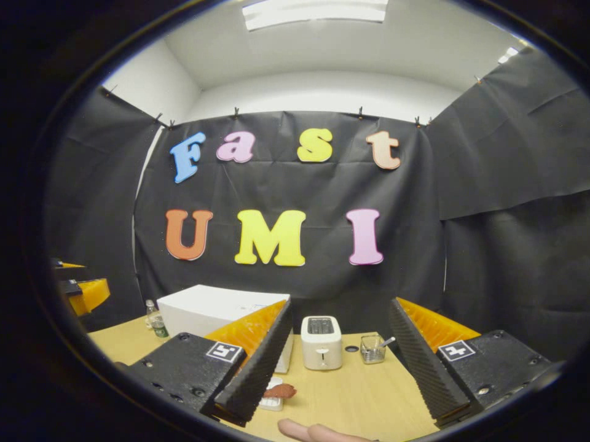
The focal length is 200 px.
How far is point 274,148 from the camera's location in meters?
1.094

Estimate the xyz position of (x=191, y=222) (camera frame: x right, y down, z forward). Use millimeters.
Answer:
(-599, 7, 1021)

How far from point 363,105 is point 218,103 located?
44.66 inches

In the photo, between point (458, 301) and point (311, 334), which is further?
point (458, 301)

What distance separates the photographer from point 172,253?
3.235 feet

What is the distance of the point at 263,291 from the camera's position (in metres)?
0.937

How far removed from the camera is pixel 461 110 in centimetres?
58.3

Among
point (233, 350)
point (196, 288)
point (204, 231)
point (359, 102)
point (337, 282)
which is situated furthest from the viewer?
point (359, 102)

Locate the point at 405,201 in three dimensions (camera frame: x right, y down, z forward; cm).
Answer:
(57.9, -12.5, 92.2)

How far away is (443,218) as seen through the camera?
807mm

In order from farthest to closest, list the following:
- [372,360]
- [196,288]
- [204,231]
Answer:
[204,231] → [196,288] → [372,360]

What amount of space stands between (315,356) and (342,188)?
87.2 cm

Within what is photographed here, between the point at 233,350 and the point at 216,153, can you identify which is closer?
the point at 233,350

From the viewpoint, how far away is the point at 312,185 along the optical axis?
1.020 metres

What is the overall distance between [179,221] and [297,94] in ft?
4.117

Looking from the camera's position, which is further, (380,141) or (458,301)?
(380,141)

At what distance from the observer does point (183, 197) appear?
104.9cm

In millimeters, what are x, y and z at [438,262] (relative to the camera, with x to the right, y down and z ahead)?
(726, 246, 795)

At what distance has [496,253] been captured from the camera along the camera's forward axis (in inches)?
17.16

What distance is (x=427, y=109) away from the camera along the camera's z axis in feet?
3.420

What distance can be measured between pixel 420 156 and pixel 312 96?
906 mm

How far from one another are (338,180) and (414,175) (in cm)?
44.4

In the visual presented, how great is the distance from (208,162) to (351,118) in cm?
95.9
